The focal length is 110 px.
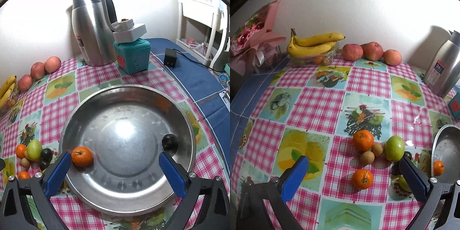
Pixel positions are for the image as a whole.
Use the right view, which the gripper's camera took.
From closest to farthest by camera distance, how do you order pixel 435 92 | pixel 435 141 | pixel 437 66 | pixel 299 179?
1. pixel 299 179
2. pixel 435 141
3. pixel 437 66
4. pixel 435 92

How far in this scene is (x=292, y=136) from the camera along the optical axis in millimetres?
220

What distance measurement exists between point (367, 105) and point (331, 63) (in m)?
0.225

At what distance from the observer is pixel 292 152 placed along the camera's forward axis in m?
0.200

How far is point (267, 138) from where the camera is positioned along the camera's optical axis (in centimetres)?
21.6

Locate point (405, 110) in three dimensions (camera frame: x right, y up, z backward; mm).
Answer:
(157, 15, -252)

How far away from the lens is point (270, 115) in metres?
0.251

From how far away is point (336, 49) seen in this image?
0.360m

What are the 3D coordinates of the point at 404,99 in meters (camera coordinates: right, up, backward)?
(0.165, 0.047, -0.271)

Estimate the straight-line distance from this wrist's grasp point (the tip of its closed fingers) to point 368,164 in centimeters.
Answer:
8.4

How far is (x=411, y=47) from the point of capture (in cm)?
32.5

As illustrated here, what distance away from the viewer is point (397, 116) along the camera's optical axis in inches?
9.54

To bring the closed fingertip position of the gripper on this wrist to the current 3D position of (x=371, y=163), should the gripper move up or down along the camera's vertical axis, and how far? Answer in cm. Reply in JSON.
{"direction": "down", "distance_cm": 3.9}

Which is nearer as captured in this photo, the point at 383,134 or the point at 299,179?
the point at 299,179

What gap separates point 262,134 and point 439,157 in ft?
1.506

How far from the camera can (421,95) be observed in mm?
283

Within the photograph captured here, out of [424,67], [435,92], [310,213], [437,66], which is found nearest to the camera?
[310,213]

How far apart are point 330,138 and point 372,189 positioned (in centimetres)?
13.2

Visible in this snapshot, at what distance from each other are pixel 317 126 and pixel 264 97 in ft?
0.784

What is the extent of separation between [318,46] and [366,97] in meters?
0.251

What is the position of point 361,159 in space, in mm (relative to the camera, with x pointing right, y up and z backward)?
(28, -78, -179)

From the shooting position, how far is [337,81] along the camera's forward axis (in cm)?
30.4

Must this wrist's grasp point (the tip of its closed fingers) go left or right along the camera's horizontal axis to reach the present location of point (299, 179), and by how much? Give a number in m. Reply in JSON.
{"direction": "left", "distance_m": 0.053}

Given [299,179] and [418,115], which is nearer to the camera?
[299,179]

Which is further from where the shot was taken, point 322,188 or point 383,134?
point 383,134

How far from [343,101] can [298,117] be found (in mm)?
117

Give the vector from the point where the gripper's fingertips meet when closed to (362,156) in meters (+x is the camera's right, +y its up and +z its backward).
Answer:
(0.020, -0.026, -0.052)
